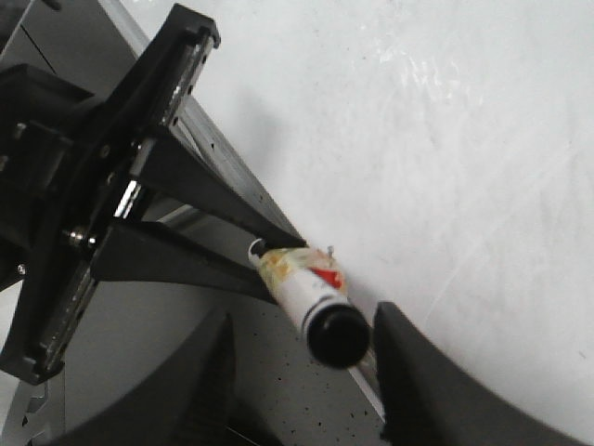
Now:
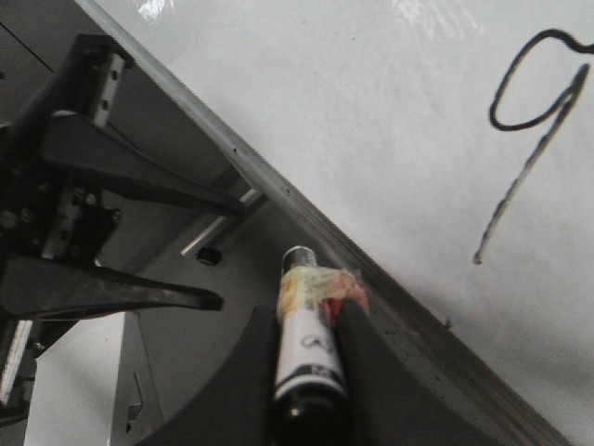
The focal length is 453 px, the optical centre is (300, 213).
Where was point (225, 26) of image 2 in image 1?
[232, 20]
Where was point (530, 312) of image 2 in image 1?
[489, 362]
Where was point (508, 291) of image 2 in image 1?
[470, 336]
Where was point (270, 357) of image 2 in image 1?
on the gripper
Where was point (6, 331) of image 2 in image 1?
moved
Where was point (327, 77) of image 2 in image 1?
[328, 90]
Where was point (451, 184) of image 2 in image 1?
[434, 219]
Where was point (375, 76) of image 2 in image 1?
[378, 99]
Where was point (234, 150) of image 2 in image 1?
[211, 144]
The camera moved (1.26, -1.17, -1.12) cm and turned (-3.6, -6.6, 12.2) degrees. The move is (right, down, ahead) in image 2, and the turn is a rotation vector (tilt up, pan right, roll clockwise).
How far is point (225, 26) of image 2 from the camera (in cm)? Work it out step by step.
Same point in image 1: (232, 20)
Lens distortion: small
Corrected for the turn = (232, 20) rotated by (3.6, 6.6, -12.2) degrees = (241, 3)
Parallax in y = 3 - 26 = -23 px
Pixels from centre = 3 - 213 = -210 px
Depth = (focal length * move down - pixels from centre * move ahead) / parallax = (453 * (-1.17) - (-210) * (-1.12)) / (-23) = (-530.01 - 235.2) / (-23) = -765.21 / (-23) = 33.3 cm
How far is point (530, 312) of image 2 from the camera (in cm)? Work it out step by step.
Same point in image 1: (489, 362)
Lens distortion: small
Corrected for the turn = (489, 362) rotated by (3.6, 6.6, -12.2) degrees = (576, 289)
Parallax in x = 576 - 530 = 46 px
Pixels from centre = 576 - 300 = 276 px
Depth = (focal length * move right - pixels from centre * move ahead) / parallax = (453 * 1.26 - 276 * (-1.12)) / 46 = (570.78 - (-309.12)) / 46 = 879.9 / 46 = 19.1 cm
